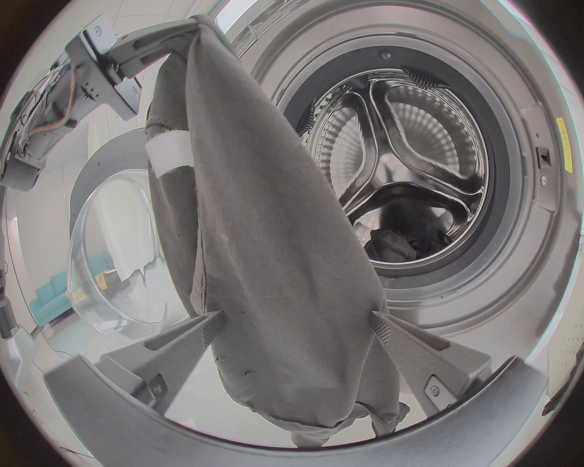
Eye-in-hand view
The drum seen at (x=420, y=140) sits 28 centimetres from the camera.
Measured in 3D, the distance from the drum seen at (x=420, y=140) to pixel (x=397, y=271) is 32 centimetres.
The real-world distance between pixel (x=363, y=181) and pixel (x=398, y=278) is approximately 29 centimetres.
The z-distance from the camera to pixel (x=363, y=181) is 40 centimetres.
